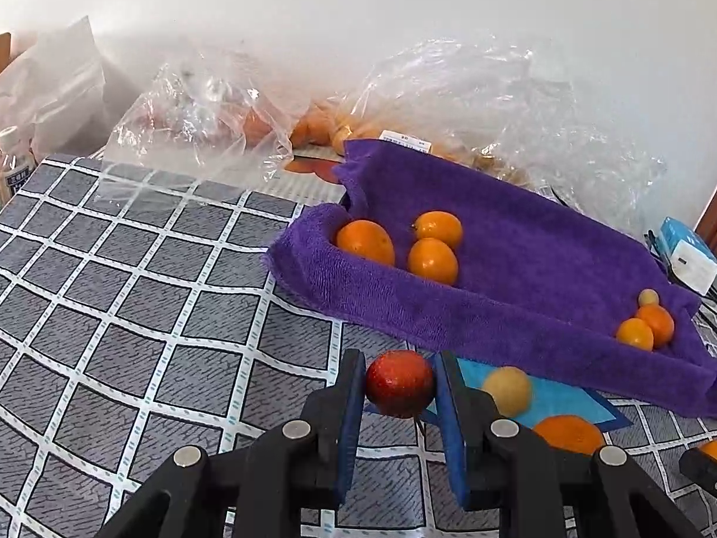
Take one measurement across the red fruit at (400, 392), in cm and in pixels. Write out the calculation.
Physical size ≈ 2.2 cm
Edge pixels: (400, 349), (400, 418)
Apparent size = 418 - 349 = 69 px
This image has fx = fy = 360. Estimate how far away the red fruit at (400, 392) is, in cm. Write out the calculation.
Distance from the camera = focal length * physical size / apparent size = 360 * 2.2 / 69 = 11.5 cm
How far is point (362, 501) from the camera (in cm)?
12.2
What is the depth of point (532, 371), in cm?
20.1
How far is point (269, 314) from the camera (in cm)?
18.1
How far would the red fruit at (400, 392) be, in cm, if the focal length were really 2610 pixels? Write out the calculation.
Distance from the camera = focal length * physical size / apparent size = 2610 * 2.2 / 69 = 83.2 cm
